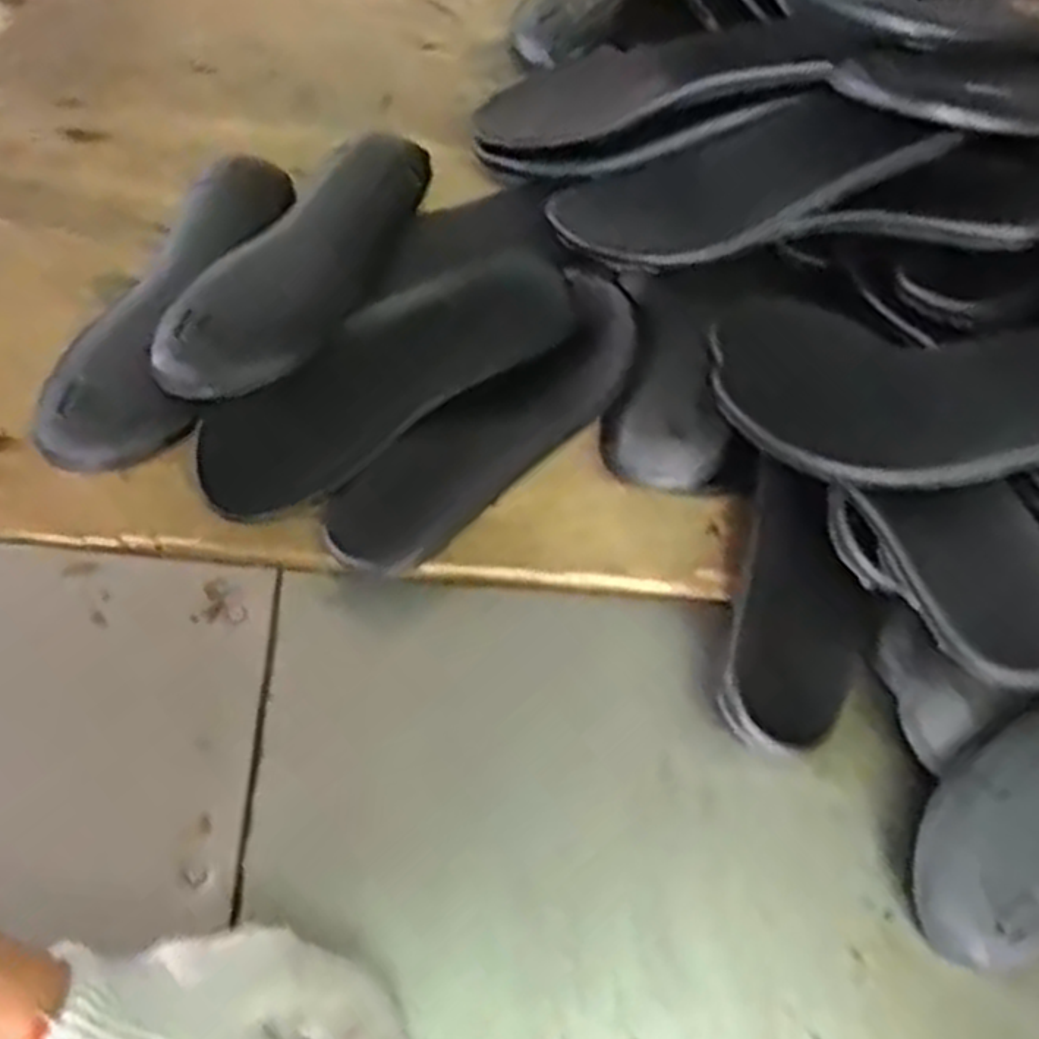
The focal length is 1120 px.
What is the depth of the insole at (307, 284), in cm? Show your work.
Edges: (166, 390), (429, 157)
Actual span ~ 21.8 cm
Span in the image = sqrt((429 - 166)**2 + (390 - 157)**2) = 351 px
Distance = focal length * actual span / span in the image = 1120 * 21.8 / 351 = 69.6 cm
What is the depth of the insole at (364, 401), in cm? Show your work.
Edges: (203, 495), (557, 267)
Actual span ~ 24.7 cm
Span in the image = sqrt((557 - 203)**2 + (495 - 267)**2) = 421 px
Distance = focal length * actual span / span in the image = 1120 * 24.7 / 421 = 65.7 cm
